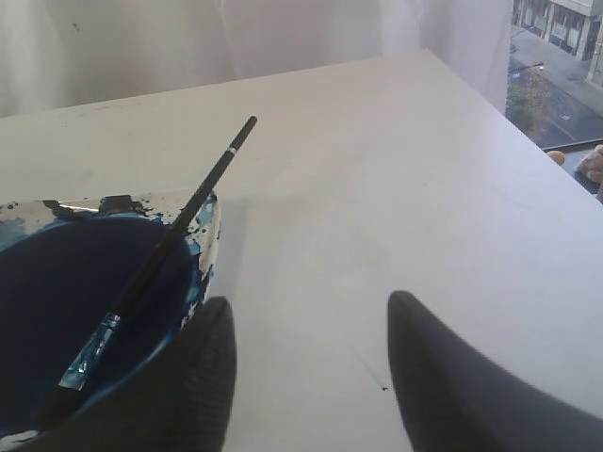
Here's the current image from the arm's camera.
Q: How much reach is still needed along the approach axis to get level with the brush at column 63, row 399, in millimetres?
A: 125
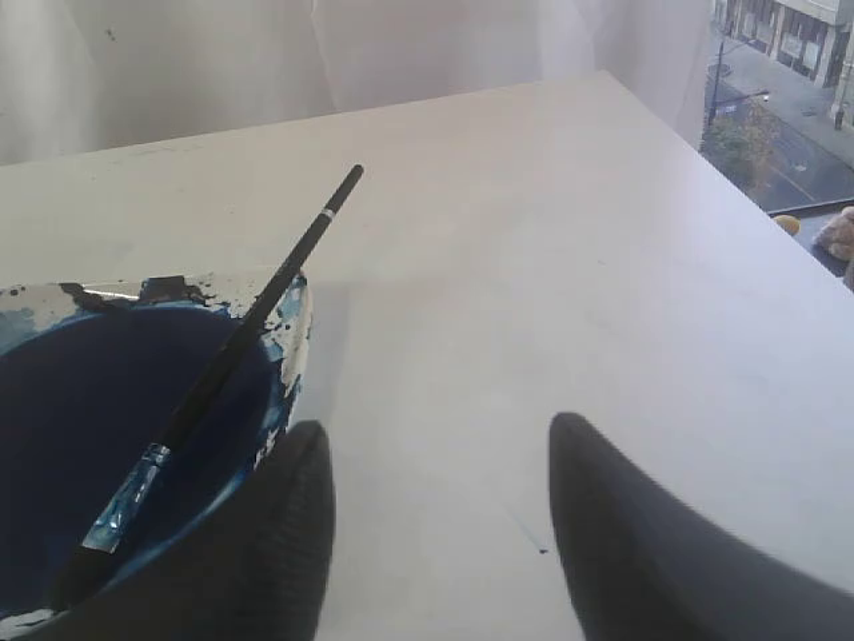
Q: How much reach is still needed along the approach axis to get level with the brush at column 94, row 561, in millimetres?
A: 127
